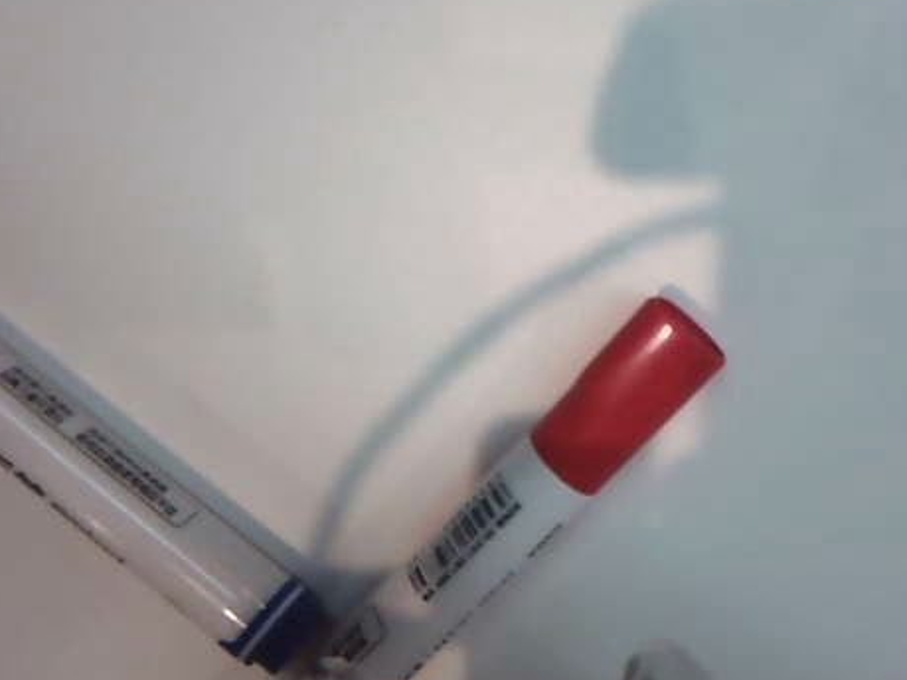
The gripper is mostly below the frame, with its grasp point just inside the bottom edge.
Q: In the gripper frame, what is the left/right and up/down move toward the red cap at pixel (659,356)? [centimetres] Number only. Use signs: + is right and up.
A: (2.0, 0.6)
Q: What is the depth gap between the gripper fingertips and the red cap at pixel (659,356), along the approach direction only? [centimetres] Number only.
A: 5.1
